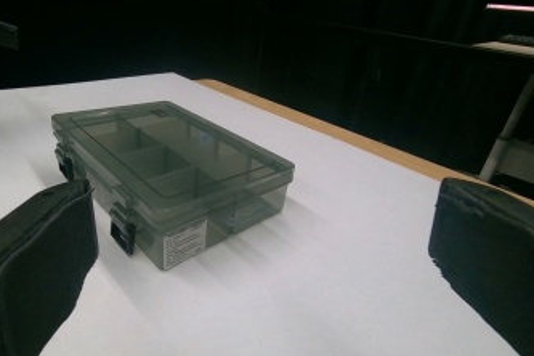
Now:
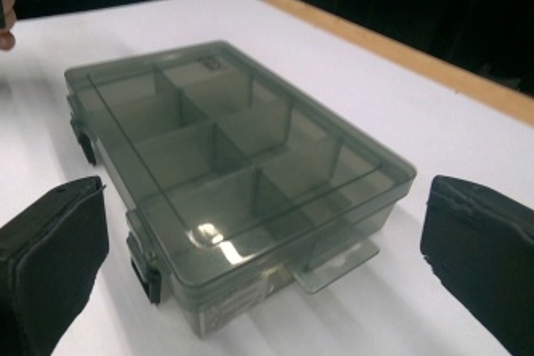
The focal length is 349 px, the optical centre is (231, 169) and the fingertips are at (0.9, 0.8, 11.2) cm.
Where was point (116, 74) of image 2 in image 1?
[92, 120]
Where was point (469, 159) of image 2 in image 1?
[340, 174]
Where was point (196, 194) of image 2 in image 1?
[161, 178]
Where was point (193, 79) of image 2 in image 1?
[148, 122]
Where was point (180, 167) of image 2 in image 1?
[144, 168]
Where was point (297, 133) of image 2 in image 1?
[222, 152]
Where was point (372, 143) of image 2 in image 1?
[266, 152]
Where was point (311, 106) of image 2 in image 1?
[230, 136]
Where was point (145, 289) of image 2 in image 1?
[123, 247]
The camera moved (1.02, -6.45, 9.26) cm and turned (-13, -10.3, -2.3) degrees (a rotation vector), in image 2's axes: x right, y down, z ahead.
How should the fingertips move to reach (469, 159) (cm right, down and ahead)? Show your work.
In image 1: (340, 174)
Lens distortion: small
Without the rotation = (340, 174) rotated by (13, 10.3, 2.3) degrees = (419, 97)
Disparity in y = 97 − 159 = -62 px
Pixels from centre = 97 − 169 = -72 px
Depth = (focal length × move down − pixels from centre × move ahead) ÷ disparity = (349 × (-6.45) − (-72) × 9.26) ÷ (-62) = (-2251.05 − (-666.72)) ÷ (-62) = -1584.33 ÷ (-62) = 25.6 cm
Right of the camera ≈ 17.7 cm
Down from the camera ≈ -0.7 cm
Offset = (right, down, depth) − fingertips = (17.7, -0.7, 25.6) − (0.9, 0.8, 11.2) = (16.8, -1.5, 14.4) cm
Between the fingers? no
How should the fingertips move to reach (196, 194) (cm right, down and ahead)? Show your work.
In image 1: (161, 178)
Lens distortion: small
Without the rotation = (161, 178) rotated by (13, 10.3, 2.3) degrees = (225, 97)
Disparity in y = 97 − 194 = -97 px
Pixels from centre = 97 − 169 = -72 px
Depth = (focal length × move down − pixels from centre × move ahead) ÷ disparity = (349 × (-6.45) − (-72) × 9.26) ÷ (-97) = (-2251.05 − (-666.72)) ÷ (-97) = -1584.33 ÷ (-97) = 16.3 cm
Right of the camera = (x − centre x) × depth ÷ focal length = (196 − 231) × 16.3 ÷ 349 = -1.6 cm
Down from the camera = (y − centre y) × depth ÷ focal length = (194 − 169) × 16.3 ÷ 349 = 1.2 cm
Offset = (right, down, depth) − fingertips = (-1.6, 1.2, 16.3) − (0.9, 0.8, 11.2) = (-2.5, 0.4, 5.1) cm
Between the fingers? no
